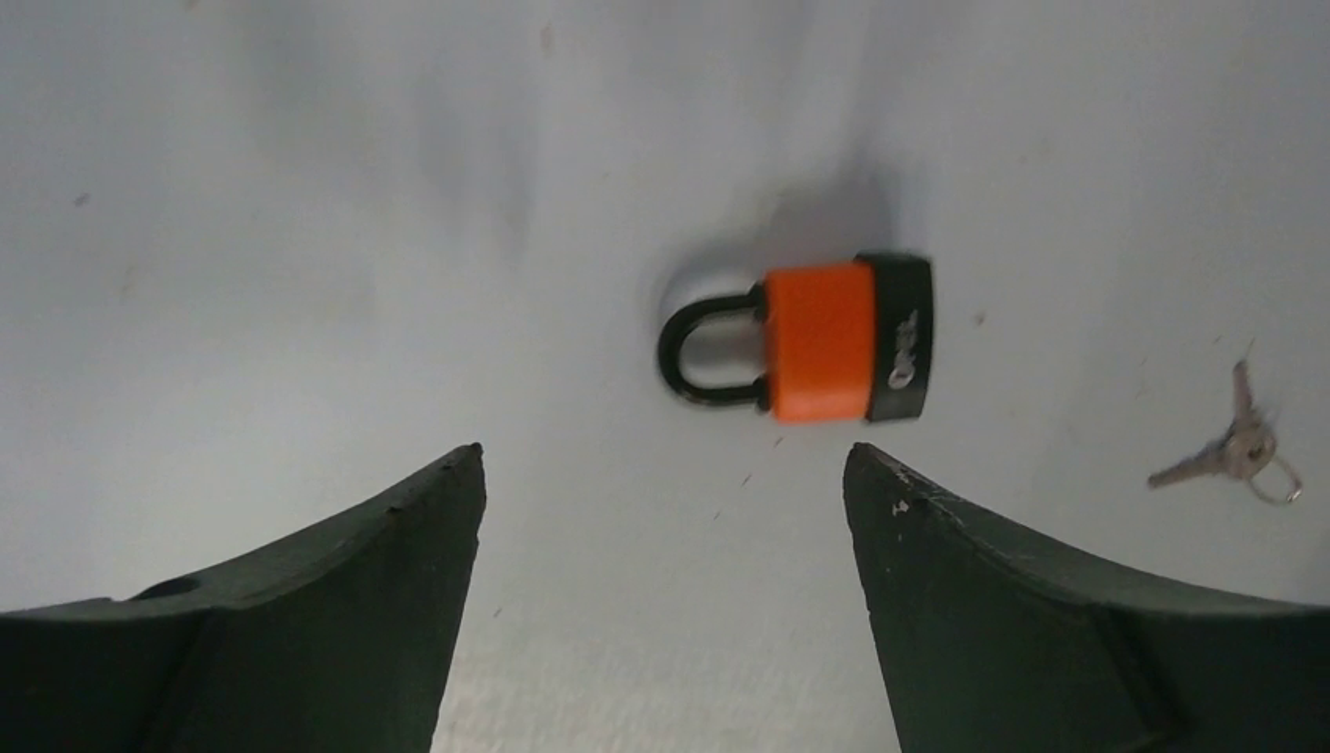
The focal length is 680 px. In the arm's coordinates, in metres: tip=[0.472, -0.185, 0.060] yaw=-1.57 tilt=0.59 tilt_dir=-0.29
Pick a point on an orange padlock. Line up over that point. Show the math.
Orange padlock: at (843, 314)
Spot straight below the gripper: (634, 396)
Error right in the image ≈ 0.051 m
Error up in the image ≈ 0.026 m
Image right, in the arm's axes = (cos(yaw), sin(yaw)) = (cos(-1.57), sin(-1.57)) = (0.001, -1.000)
Image up, in the arm's axes = (-sin(yaw), cos(yaw)) = (1.000, 0.001)
Move = error right × image right + error up × image up = 0.051 × (0.001, -1.000) + 0.026 × (1.000, 0.001) = (0.026, -0.051) m
Goal = tip + move = (0.472, -0.185) + (0.026, -0.051) = (0.498, -0.236) m
Distance to move = √(0.026² + (-0.051)²) = 0.057 m
Already lined up (within 0.02 m)? 0.057 ≥ 0.02, so no
